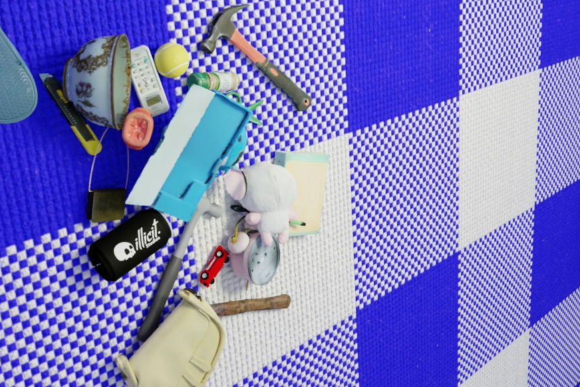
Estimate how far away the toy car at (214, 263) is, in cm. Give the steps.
Edge pixels: (225, 249), (202, 284)
Real size parallel to the image plane ≈ 8.9 cm
Size in pixels = √((225 − 202)² + (284 − 249)²) = 42 px
Focal length ≈ 610 px
Depth = focal length × real size ÷ size in pixels = 610 × 8.9 ÷ 42 = 129.3 cm
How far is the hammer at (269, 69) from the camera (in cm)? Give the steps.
Edge pixels: (203, 39), (310, 104)
Real size parallel to the image plane ≈ 26.7 cm
Size in pixels = √((310 − 203)² + (104 − 39)²) = 125 px
Depth = focal length × real size ÷ size in pixels = 610 × 26.7 ÷ 125 = 130.3 cm
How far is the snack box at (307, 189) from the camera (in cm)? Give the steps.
Edge pixels: (301, 152), (297, 235)
Real size parallel to the image plane ≈ 19.2 cm
Size in pixels = √((301 − 297)² + (235 − 152)²) = 83 px
Depth = focal length × real size ÷ size in pixels = 610 × 19.2 ÷ 83 = 141.1 cm
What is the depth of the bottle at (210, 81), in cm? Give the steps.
Edge pixels: (186, 81), (240, 81)
Real size parallel to the image plane ≈ 10.7 cm
Size in pixels = 240 − 186 = 54 px
Depth = focal length × real size ÷ size in pixels = 610 × 10.7 ÷ 54 = 120.9 cm
